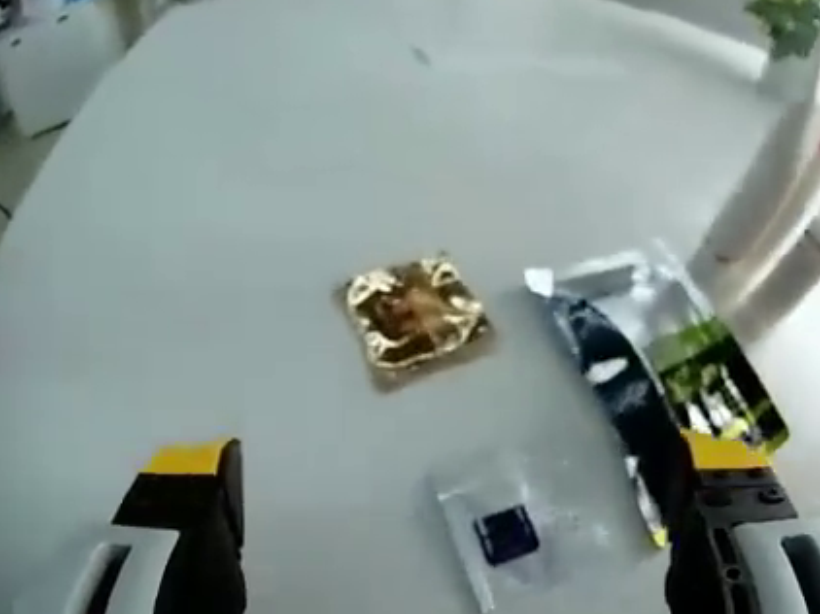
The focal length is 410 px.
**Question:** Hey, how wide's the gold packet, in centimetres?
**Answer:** My estimate is 6 cm.

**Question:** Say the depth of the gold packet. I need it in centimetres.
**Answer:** Maybe 20 cm.

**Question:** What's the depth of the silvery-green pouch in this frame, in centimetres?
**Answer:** It's roughly 20 cm from the lens.

